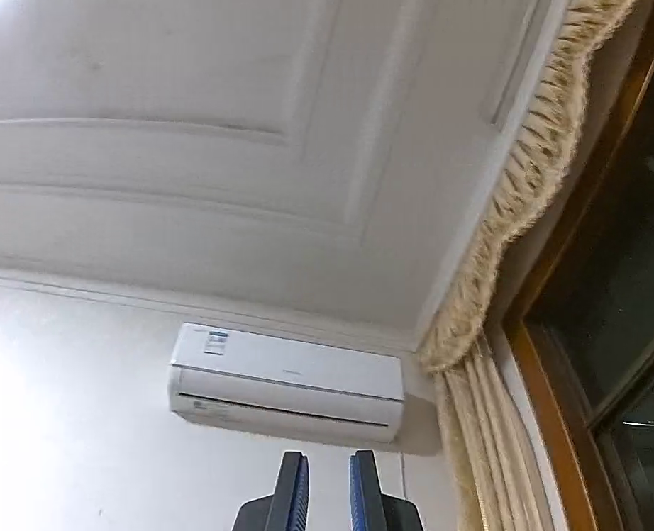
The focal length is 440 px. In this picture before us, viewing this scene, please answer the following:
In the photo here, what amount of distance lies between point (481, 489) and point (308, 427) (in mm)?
619

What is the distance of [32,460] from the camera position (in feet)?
3.568

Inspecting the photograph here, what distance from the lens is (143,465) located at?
119.8 centimetres

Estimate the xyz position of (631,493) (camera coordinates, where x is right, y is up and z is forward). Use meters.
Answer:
(0.815, -0.558, 0.825)

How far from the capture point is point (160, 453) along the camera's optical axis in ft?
4.098

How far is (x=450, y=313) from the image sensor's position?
63.18 inches

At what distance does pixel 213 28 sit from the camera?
1.313 meters

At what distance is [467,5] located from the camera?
1.188m

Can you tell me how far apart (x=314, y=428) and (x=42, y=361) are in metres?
1.102

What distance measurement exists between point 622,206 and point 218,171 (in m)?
1.398

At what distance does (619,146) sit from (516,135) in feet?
1.212

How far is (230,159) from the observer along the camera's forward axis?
1.588m

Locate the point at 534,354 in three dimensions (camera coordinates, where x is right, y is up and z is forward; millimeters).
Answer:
(678, -270, 1291)

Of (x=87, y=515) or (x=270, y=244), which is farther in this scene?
(x=270, y=244)

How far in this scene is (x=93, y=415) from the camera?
1300 millimetres

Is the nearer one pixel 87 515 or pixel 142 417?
pixel 87 515

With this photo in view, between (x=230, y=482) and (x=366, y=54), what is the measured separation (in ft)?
4.767

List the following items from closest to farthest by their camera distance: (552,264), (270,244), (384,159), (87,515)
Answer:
(87,515) → (552,264) → (384,159) → (270,244)

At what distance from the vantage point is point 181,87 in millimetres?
1437

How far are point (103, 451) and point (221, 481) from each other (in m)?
0.414

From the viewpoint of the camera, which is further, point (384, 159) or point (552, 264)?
point (384, 159)

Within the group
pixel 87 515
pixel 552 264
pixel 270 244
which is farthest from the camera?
pixel 270 244

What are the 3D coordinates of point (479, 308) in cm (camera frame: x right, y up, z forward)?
(51.7, -13.5, 141.4)
